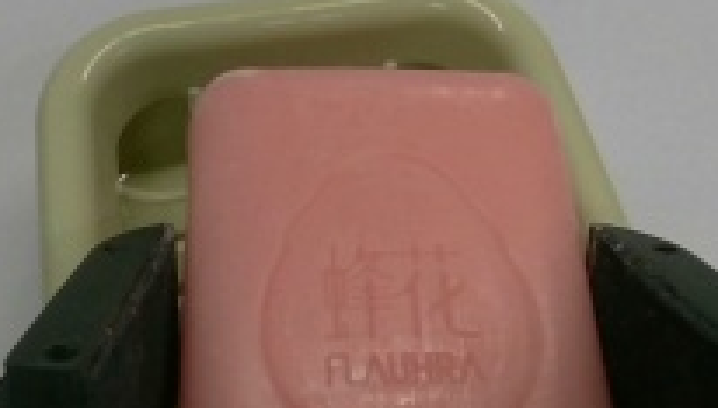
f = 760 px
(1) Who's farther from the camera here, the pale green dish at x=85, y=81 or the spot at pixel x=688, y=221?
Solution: The spot at pixel x=688, y=221.
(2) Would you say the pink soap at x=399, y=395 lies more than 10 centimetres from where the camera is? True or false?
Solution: False.
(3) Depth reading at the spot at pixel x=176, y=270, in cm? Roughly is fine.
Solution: 9 centimetres.
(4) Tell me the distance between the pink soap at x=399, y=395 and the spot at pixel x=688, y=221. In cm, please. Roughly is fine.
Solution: 10 centimetres.
